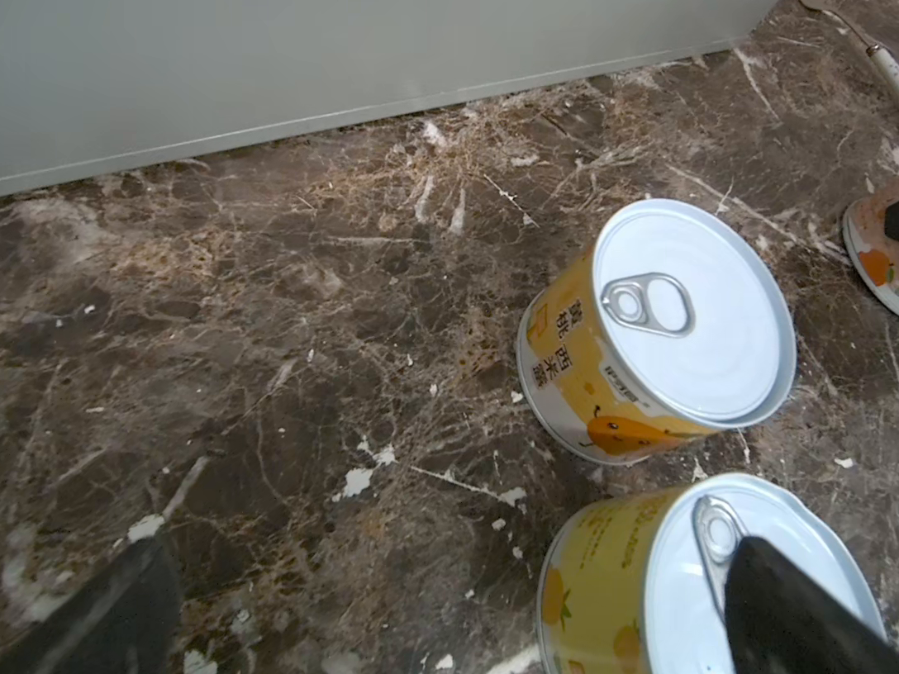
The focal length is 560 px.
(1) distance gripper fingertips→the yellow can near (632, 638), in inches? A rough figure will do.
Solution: 3 in
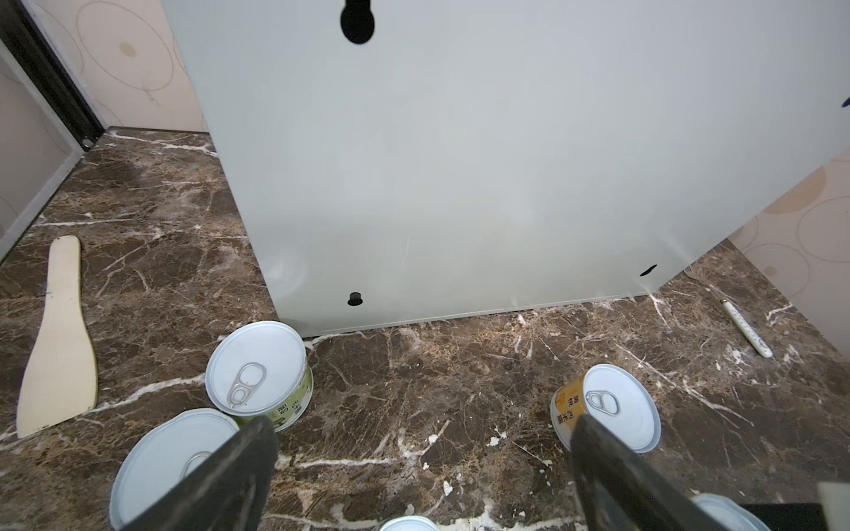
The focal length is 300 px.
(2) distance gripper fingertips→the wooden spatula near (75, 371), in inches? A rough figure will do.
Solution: 14 in
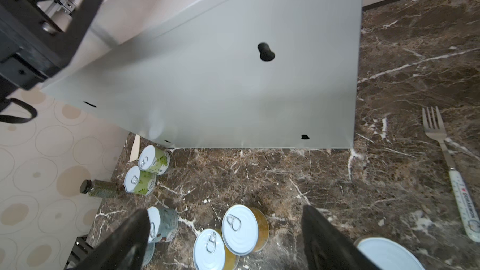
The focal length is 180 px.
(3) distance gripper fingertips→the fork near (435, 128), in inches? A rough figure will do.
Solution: 16 in
